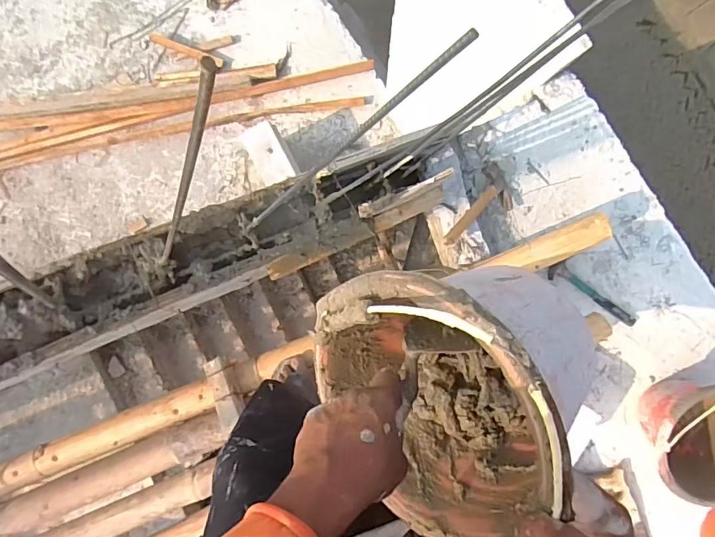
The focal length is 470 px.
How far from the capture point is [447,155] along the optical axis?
115.8 centimetres

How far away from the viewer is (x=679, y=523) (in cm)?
135.2

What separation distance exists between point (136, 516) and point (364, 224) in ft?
2.67

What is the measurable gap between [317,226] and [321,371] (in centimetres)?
44.0

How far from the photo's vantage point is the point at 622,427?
1252 mm

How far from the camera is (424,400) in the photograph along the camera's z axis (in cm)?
55.6

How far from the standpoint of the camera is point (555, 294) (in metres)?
0.47

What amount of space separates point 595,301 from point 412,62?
191.8cm

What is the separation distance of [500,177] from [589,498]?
97.8cm

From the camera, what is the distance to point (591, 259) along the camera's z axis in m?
1.22

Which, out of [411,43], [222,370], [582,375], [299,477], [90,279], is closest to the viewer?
[299,477]

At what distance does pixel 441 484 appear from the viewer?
20.09 inches

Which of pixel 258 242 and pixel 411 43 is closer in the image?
pixel 258 242

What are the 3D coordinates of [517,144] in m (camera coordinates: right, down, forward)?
(0.415, -0.320, 1.208)

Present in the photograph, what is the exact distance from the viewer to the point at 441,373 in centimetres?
55.9

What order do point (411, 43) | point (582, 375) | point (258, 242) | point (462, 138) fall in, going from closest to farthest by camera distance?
point (582, 375) < point (258, 242) < point (462, 138) < point (411, 43)

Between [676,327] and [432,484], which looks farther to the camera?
[676,327]

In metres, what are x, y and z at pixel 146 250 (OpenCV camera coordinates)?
(-0.352, -0.029, 0.779)

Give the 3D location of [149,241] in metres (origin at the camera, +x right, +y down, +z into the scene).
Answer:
(-0.346, -0.045, 0.779)

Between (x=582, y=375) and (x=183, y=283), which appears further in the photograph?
(x=183, y=283)

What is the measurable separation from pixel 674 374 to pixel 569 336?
1.04 m

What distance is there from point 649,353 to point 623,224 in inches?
13.58

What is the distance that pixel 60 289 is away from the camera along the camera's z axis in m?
0.72
